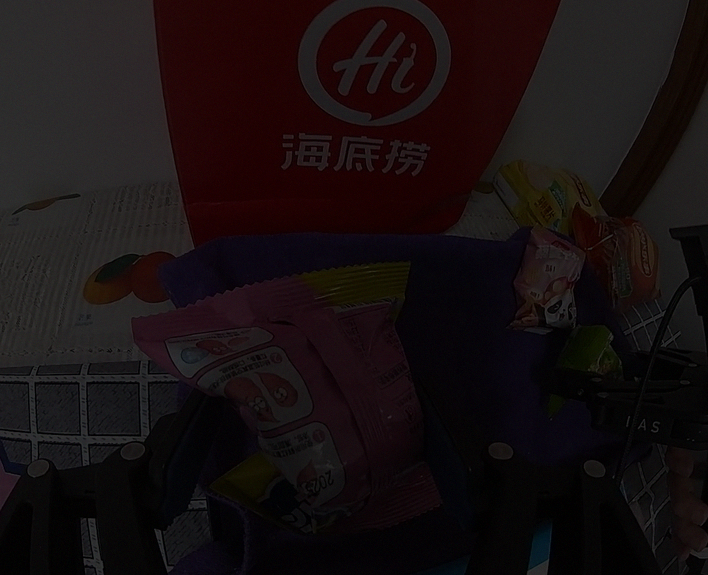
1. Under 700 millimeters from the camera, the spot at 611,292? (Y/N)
Y
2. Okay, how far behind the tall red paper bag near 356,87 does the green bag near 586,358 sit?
37 millimeters
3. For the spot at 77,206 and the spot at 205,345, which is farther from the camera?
The spot at 77,206
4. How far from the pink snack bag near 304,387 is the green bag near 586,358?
214 millimeters
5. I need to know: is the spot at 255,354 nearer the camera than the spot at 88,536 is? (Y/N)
Y
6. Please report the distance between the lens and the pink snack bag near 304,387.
91 millimeters
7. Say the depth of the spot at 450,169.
235 millimeters
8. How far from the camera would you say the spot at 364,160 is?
213 millimeters
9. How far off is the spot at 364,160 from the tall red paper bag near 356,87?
54 millimeters
